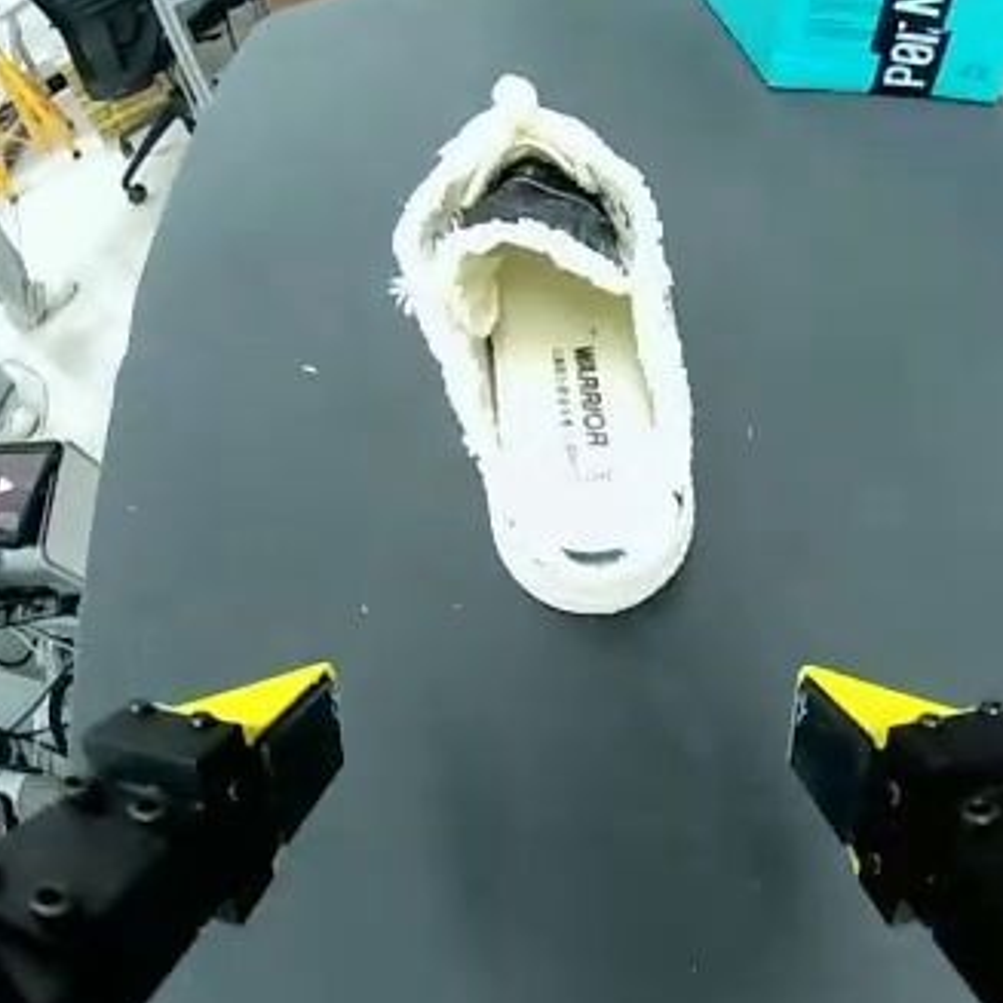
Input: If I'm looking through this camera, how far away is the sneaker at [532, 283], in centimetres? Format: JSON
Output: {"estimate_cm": 27.3}
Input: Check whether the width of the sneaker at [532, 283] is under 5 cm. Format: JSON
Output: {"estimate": false}
